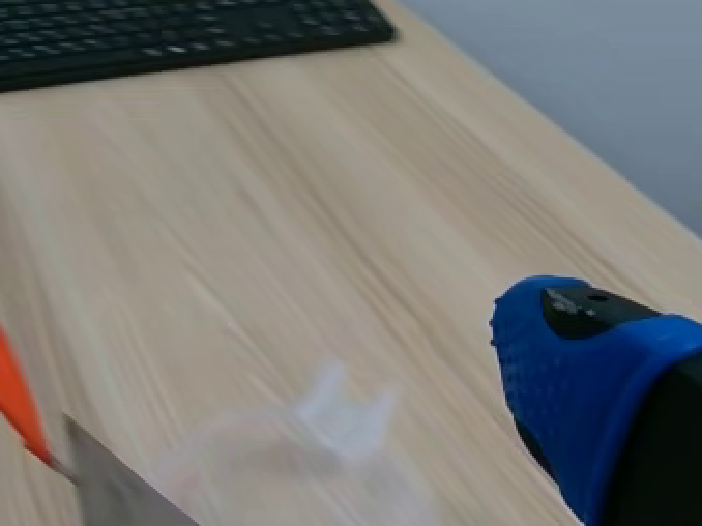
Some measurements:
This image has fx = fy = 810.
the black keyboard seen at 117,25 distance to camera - 24.2 inches
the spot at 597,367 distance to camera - 3.8 inches
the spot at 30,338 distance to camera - 15.4 inches
